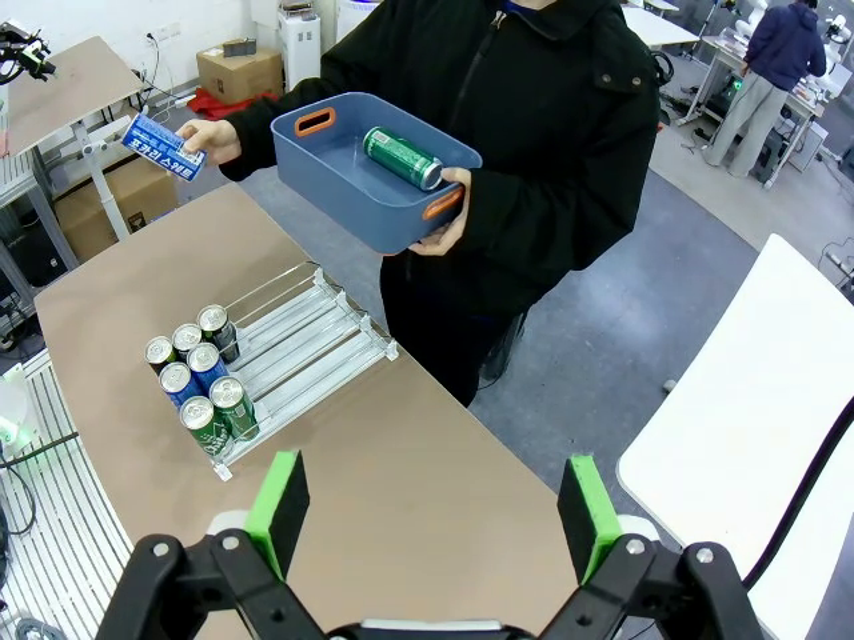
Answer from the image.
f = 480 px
Q1. Filling the blank in 'the blue-and-white can seen at <150, 139> is to the ___ of the green can seen at <390, 150>', which word makes it true, right or left?
A1. left

Q2. If a flashlight at the blue-and-white can seen at <150, 139> were aimed straight at the green can seen at <390, 150>, which way across the photo would its beam point, left or right?
A2. right

